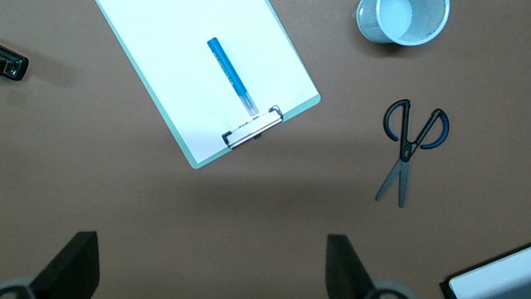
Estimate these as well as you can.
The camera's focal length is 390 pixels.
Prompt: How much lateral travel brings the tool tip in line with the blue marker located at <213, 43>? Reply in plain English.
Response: The side-to-side move that centers the gripper on the blue marker located at <213, 43> is 2.6 centimeters to the left.

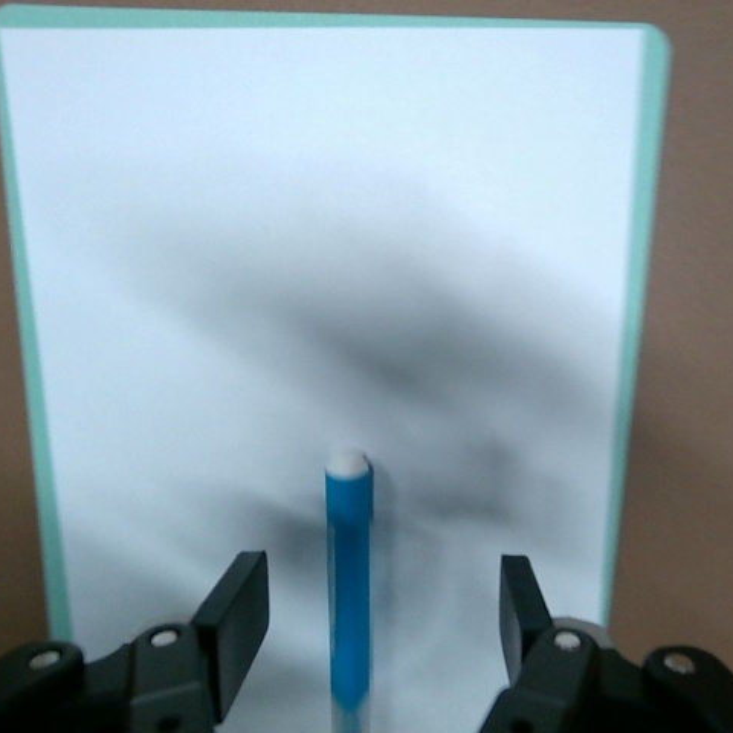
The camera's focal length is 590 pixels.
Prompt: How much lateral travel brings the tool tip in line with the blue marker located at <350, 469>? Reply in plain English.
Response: The side-to-side move that centers the gripper on the blue marker located at <350, 469> is 1.6 centimeters to the left.

